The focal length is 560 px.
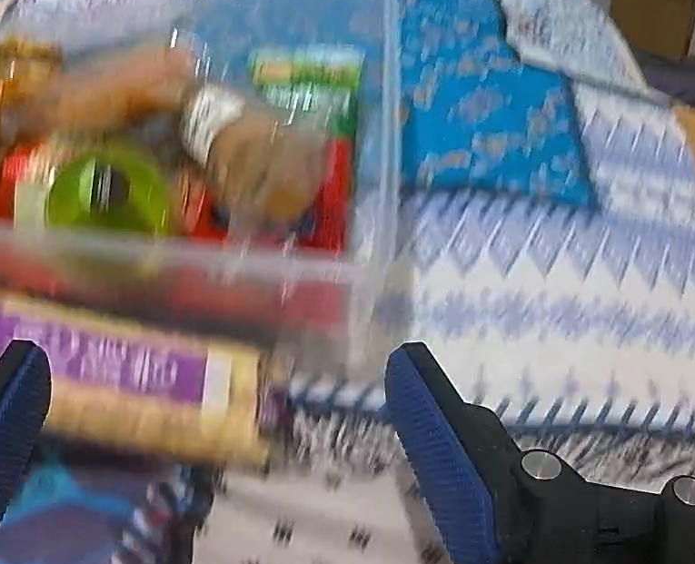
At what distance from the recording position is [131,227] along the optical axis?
0.556ft

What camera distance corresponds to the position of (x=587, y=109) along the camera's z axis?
0.997 ft

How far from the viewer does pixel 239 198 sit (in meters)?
0.18

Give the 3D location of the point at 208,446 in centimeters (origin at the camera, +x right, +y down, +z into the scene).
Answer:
(-3.9, 5.0, 15.9)

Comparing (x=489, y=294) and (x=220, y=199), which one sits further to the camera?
(x=489, y=294)

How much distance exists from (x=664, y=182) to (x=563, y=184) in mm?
72

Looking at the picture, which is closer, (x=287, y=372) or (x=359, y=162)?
(x=287, y=372)

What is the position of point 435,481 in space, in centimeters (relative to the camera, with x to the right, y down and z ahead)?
(1.7, 3.5, 9.4)

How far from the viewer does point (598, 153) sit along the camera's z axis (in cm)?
28.4

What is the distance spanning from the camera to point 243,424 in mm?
163

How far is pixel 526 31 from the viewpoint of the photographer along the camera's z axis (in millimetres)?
374

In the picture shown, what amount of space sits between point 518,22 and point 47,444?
0.40 m

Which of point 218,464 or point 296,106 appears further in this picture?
point 296,106

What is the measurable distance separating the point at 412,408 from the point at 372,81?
0.21 m

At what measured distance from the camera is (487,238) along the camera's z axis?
239 millimetres

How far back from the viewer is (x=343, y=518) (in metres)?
0.16

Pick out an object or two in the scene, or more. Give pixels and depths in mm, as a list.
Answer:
- cardboard box (654, 1): 952 mm

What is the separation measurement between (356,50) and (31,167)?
0.555 ft
